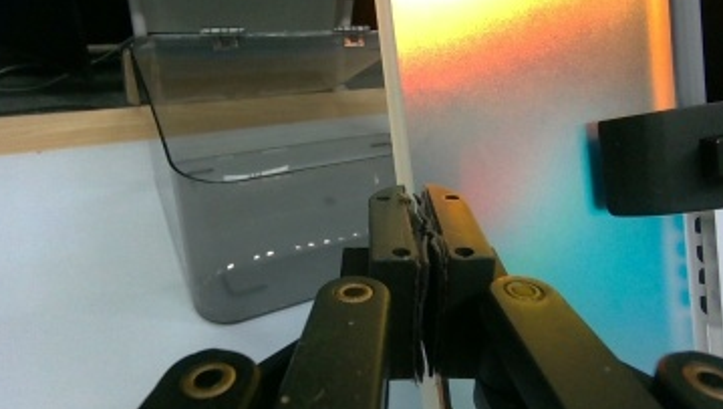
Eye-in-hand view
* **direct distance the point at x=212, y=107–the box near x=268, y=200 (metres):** 0.206
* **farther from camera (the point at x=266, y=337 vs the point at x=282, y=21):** point at x=282, y=21
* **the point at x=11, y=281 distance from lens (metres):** 0.243
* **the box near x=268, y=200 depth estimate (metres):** 0.197
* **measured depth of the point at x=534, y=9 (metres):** 0.126
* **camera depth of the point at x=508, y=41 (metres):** 0.125
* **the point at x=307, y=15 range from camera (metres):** 1.776
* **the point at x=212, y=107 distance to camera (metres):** 0.368
